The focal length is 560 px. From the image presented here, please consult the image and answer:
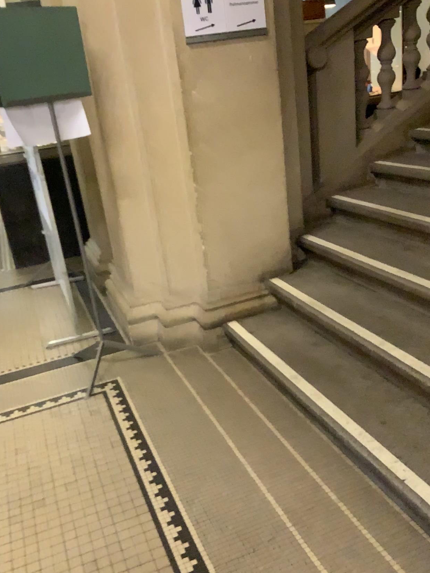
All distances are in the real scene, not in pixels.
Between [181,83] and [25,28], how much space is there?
29.6 inches

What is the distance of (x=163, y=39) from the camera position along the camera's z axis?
2711 mm

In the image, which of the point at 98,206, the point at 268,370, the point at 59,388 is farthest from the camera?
the point at 98,206

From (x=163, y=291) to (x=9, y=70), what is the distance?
140 centimetres

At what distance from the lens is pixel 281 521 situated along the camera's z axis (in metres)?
1.90

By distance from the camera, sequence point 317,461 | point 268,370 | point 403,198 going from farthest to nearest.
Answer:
1. point 403,198
2. point 268,370
3. point 317,461

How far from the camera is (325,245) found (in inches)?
124

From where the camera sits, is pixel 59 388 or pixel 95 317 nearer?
pixel 59 388

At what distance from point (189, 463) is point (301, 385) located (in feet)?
1.90

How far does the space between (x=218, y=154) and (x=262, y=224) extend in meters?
0.48

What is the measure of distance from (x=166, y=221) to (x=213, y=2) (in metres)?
1.11

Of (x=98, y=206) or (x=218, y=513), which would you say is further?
(x=98, y=206)

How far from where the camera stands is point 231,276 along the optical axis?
3.14 metres

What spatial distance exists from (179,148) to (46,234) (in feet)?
2.96

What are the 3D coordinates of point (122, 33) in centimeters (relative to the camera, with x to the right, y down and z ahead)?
(-45, -123, 274)

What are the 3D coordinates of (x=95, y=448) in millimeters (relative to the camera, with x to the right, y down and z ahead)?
(-516, 701, 2406)

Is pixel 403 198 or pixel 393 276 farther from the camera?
pixel 403 198

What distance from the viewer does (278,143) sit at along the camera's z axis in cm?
304

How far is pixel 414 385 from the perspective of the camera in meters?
2.20

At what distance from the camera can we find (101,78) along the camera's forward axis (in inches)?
117

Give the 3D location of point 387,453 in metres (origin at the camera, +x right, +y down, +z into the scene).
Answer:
(0.59, 0.57, 1.93)

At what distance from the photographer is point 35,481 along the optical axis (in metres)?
2.23

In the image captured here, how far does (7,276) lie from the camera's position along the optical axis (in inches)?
191
